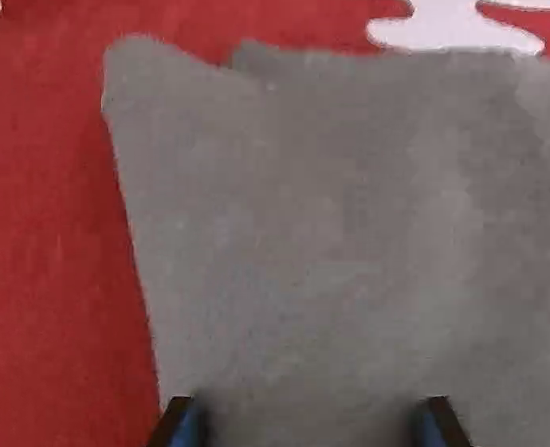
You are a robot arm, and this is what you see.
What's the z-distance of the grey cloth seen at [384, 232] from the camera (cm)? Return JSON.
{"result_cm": 14.4}
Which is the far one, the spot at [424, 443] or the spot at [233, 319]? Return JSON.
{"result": "spot at [233, 319]"}
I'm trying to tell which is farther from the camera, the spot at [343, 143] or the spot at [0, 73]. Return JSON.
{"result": "spot at [0, 73]"}
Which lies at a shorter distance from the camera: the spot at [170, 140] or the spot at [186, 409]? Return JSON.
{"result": "spot at [186, 409]"}
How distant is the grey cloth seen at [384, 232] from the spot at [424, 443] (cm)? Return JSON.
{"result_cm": 6.3}
